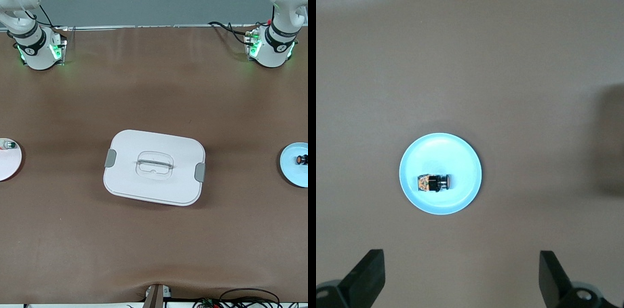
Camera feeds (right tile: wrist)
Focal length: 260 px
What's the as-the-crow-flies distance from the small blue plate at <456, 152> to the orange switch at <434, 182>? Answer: Close to 8.3 cm.
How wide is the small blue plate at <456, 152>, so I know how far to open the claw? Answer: Something like 18.9 cm.
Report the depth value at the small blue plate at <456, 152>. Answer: Maybe 59.7 cm.
